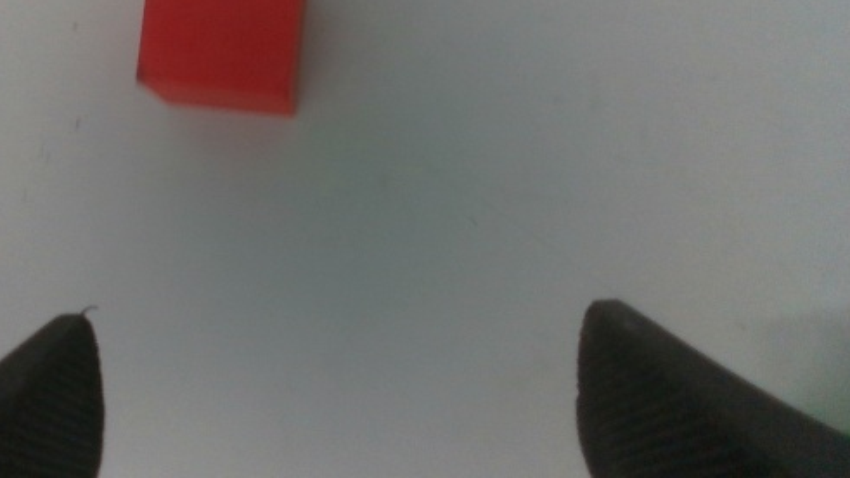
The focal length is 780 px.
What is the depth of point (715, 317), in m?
0.297
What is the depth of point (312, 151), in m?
0.306
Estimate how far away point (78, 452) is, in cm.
10.9
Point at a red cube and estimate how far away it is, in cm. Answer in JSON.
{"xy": [222, 19], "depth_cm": 25.6}
